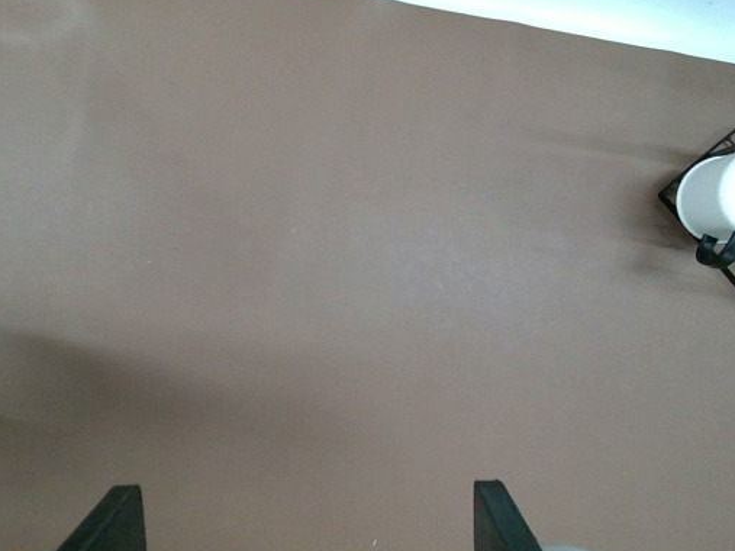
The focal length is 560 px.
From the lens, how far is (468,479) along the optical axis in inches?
26.68

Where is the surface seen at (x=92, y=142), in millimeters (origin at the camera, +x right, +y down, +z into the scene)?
(-350, -168, 700)

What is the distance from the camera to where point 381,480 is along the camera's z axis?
0.679 meters

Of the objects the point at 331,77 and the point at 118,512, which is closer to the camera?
the point at 118,512

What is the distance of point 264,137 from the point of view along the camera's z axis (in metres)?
0.697

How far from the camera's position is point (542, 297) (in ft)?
2.248

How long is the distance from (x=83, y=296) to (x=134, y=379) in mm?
123

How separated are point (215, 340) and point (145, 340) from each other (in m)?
0.088

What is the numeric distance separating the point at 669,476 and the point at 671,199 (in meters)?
0.332

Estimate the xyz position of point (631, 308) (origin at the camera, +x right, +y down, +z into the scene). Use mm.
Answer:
(317, 40, 683)

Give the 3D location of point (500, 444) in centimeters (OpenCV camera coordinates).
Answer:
(16.1, 20.4, 67.9)

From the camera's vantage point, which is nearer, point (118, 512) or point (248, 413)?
point (118, 512)

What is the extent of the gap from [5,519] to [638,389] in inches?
31.61

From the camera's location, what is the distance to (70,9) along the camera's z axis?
707 mm

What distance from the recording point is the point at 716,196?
0.555m

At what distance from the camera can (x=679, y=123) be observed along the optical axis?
69.1cm

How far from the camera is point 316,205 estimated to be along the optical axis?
0.693 m

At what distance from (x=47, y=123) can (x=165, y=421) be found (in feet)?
1.337

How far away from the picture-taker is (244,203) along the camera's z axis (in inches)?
27.33

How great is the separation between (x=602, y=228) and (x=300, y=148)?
38.0cm

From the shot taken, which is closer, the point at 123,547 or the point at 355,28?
the point at 123,547
